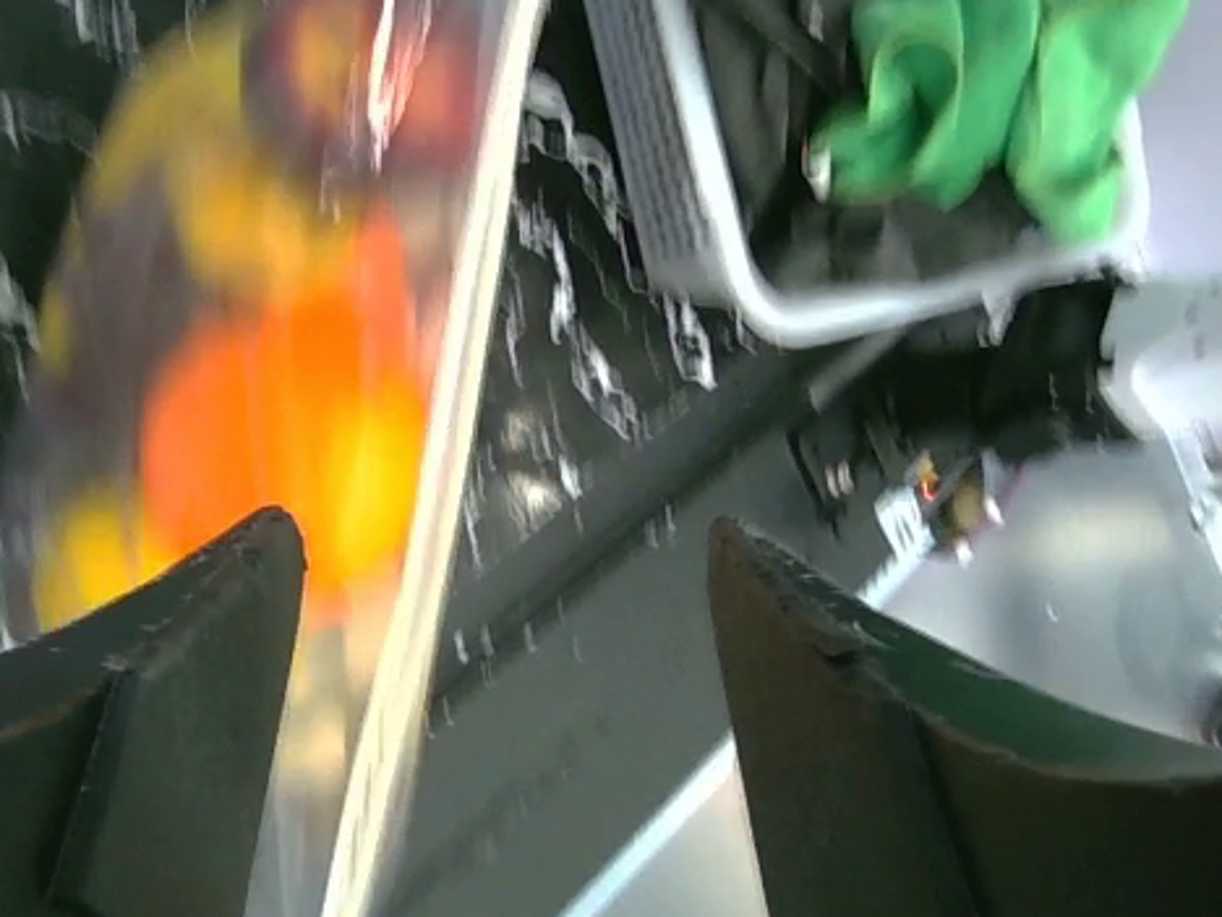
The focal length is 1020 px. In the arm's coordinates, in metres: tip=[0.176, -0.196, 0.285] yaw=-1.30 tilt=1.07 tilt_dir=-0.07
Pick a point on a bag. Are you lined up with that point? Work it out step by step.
Bag: at (330, 231)
Spot straight below the gripper: (120, 510)
Error right in the picture ≈ 0.002 m
Error up in the picture ≈ 0.063 m
Picture right, in the arm's axes = (cos(yaw), sin(yaw)) = (cos(-1.30), sin(-1.30)) = (0.267, -0.964)
Picture up, in the arm's axes = (-sin(yaw), cos(yaw)) = (0.964, 0.267)
Move = error right × picture right + error up × picture up = 0.002 × (0.267, -0.964) + 0.063 × (0.964, 0.267) = (0.061, 0.015) m
New position = tip + move = (0.176, -0.196) + (0.061, 0.015) = (0.237, -0.181) m
Length of the move = √(0.061² + 0.015²) = 0.063 m
Lined up (within 0.02 m)? 0.063 ≥ 0.02, so no
